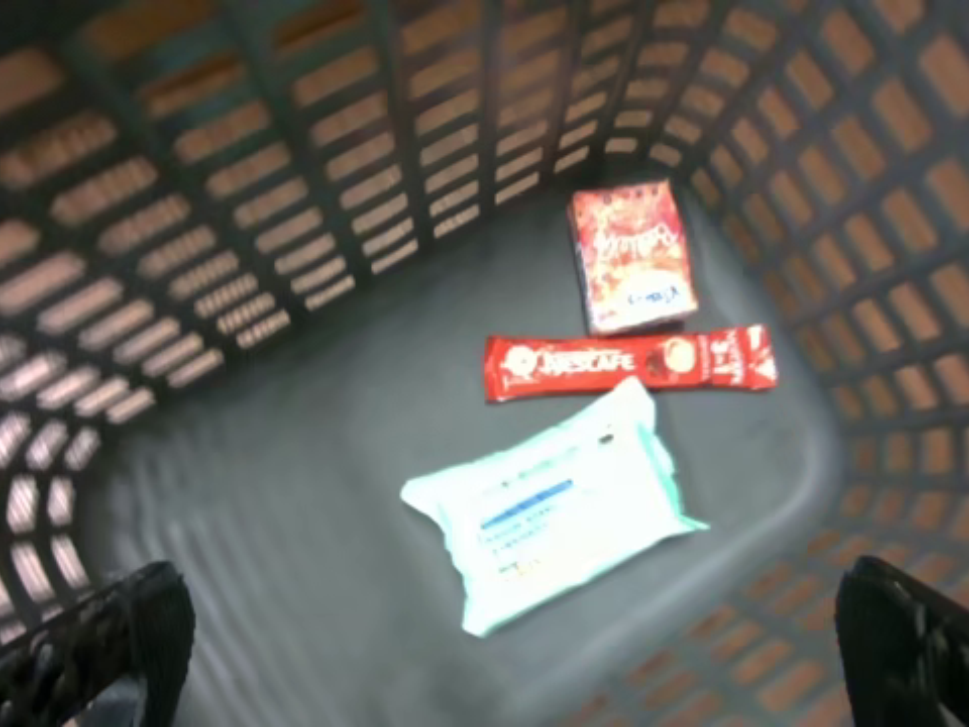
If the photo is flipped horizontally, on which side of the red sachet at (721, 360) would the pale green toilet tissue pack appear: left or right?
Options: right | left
right
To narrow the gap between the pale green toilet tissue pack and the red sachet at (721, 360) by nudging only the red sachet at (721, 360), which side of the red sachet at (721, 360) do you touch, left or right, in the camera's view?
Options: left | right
right
